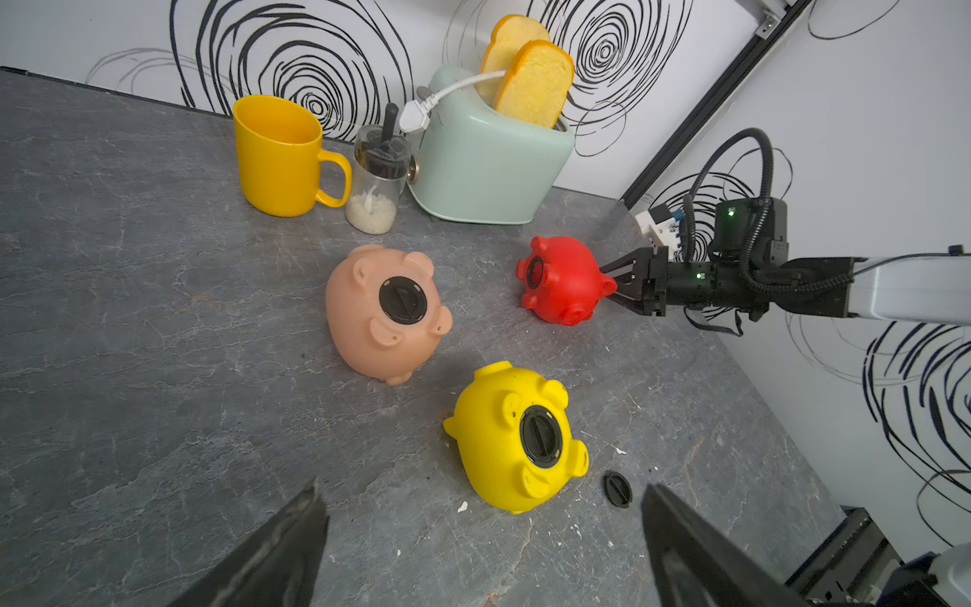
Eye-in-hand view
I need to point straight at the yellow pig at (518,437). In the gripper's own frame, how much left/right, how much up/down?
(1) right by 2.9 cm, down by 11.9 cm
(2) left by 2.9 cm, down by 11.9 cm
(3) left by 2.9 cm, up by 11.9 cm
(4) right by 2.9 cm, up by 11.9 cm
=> (1)
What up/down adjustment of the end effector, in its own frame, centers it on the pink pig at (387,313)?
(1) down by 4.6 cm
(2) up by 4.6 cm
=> (1)
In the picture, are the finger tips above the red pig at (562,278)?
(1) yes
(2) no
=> (2)
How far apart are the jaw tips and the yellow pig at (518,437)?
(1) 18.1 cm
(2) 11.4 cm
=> (1)
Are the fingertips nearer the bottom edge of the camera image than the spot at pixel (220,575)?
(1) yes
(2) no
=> (2)
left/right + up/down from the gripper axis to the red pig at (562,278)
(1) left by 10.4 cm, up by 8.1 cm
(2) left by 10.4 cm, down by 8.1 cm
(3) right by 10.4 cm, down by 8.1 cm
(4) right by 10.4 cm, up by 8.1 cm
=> (3)
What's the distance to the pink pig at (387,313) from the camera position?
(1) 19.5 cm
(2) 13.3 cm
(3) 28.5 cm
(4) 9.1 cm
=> (3)
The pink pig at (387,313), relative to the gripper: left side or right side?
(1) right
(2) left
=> (2)
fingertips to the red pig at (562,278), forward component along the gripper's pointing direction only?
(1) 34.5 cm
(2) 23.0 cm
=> (1)
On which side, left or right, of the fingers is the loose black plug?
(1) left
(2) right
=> (2)
